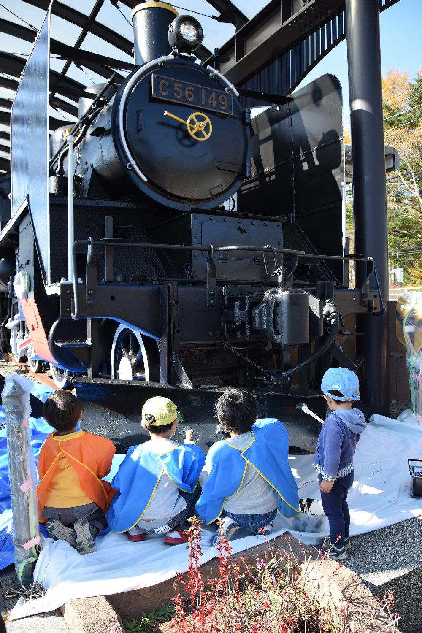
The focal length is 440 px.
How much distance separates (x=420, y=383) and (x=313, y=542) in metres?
2.39

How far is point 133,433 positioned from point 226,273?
4.17ft

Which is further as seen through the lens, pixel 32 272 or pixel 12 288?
pixel 12 288

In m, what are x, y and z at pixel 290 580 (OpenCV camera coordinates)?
(0.29, 0.97, 1.61)

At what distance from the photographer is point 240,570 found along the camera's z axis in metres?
1.73

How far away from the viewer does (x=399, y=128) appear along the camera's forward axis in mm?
18391

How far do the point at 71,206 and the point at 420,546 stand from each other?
96.9 inches

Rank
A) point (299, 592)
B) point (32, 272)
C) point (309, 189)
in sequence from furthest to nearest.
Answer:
point (309, 189), point (32, 272), point (299, 592)

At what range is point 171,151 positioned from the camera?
3.34 metres

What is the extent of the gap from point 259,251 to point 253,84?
3249 mm

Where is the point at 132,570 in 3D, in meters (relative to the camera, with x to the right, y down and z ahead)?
(-0.30, 0.97, 1.67)

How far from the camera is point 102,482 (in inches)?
83.4

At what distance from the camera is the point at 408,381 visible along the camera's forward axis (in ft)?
14.1

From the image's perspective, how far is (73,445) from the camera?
1.98m

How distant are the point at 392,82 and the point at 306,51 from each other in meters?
18.4

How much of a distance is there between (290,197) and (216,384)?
7.12 feet

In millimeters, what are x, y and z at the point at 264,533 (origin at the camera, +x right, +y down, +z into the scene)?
(234, 943, 1904)

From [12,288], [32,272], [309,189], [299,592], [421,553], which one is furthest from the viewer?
[12,288]

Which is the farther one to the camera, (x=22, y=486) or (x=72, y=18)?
(x=72, y=18)

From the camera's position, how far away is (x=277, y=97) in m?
4.53

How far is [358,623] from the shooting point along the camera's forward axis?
49.8 inches

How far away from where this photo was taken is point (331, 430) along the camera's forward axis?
1.88 meters

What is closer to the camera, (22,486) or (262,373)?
(22,486)
